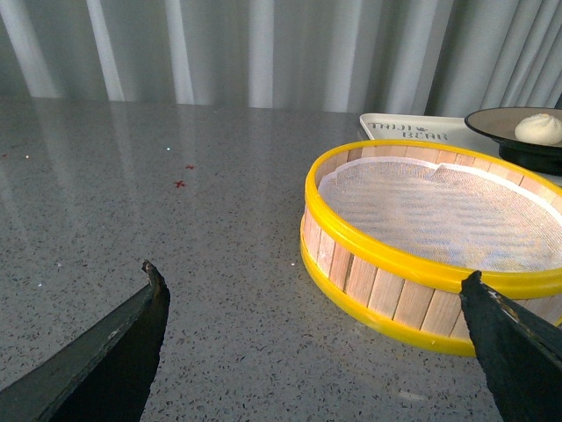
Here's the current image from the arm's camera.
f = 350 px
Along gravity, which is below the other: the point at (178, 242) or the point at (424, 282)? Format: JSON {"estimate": "point at (178, 242)"}
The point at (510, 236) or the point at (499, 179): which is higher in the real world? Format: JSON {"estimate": "point at (499, 179)"}
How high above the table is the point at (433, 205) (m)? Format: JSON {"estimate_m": 0.030}
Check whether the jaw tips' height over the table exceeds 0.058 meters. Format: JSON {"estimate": true}
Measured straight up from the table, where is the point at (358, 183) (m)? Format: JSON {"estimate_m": 0.036}
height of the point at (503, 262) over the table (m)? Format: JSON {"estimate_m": 0.029}
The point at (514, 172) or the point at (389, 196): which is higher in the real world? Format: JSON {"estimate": "point at (514, 172)"}
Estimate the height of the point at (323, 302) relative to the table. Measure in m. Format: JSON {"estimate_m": 0.000}
